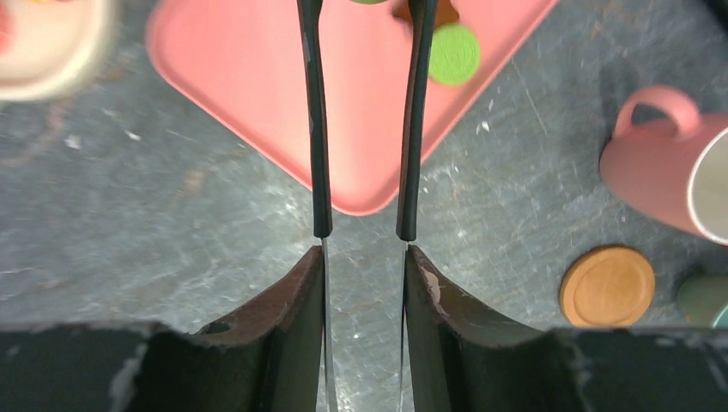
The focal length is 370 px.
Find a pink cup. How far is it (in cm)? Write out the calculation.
Location: (663, 165)
Edges: (656, 219), (700, 114)
Apparent size = sqrt((700 - 656)**2 + (219 - 114)**2) = 114 px
Real size ~ 7.7 cm
Depth = focal length * real size / apparent size = 370 * 7.7 / 114 = 25.0 cm
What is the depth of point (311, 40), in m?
0.135
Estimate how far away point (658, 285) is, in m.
0.355
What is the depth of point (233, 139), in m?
0.300
